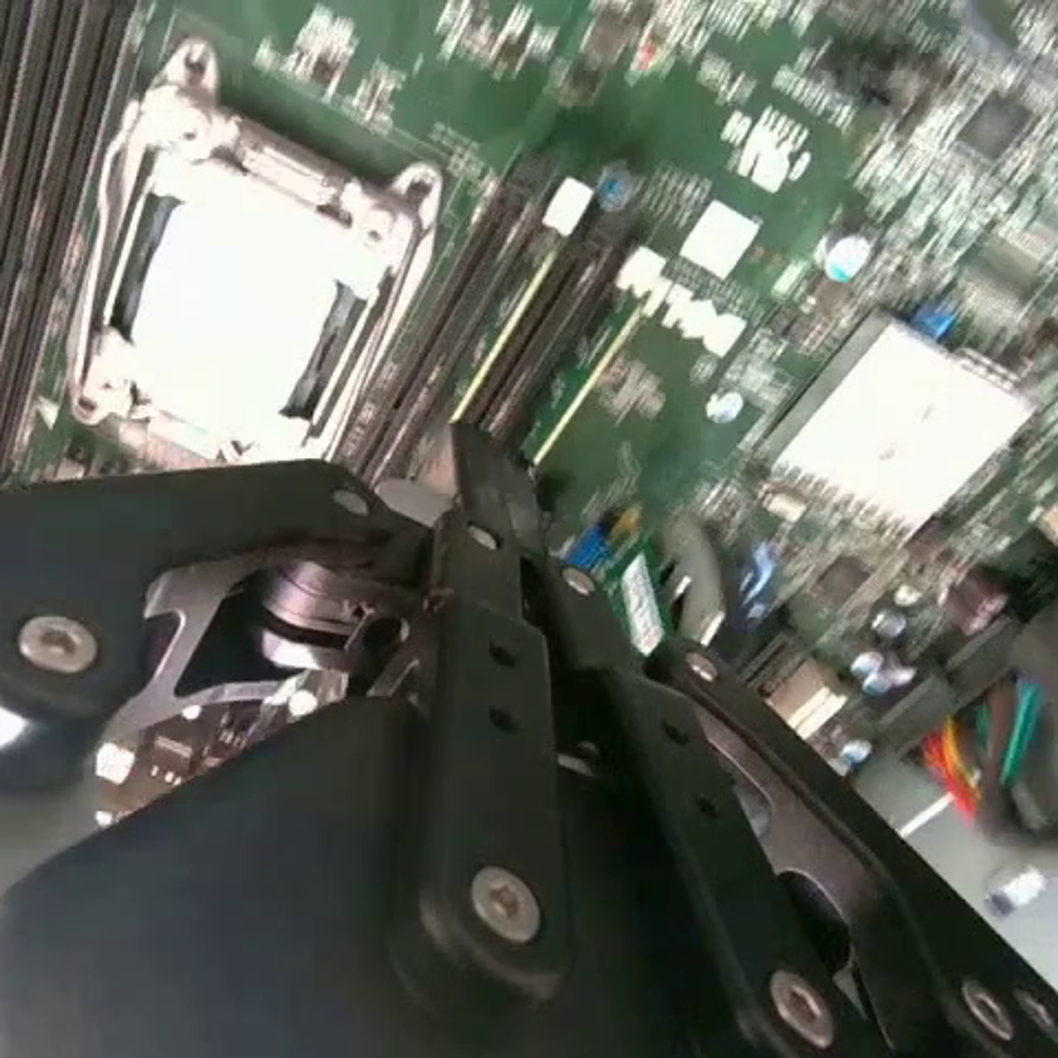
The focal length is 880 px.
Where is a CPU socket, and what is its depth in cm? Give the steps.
Pixel: (254, 274)
Edge pixels: (99, 209), (385, 352)
Apparent size = sqrt((385 - 99)^2 + (352 - 209)^2) = 320 px
Actual size ≈ 7.6 cm
Distance = focal length * actual size / apparent size = 880 * 7.6 / 320 = 20.9 cm
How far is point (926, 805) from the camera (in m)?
0.26
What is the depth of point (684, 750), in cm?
9.5
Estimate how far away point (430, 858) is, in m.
0.07
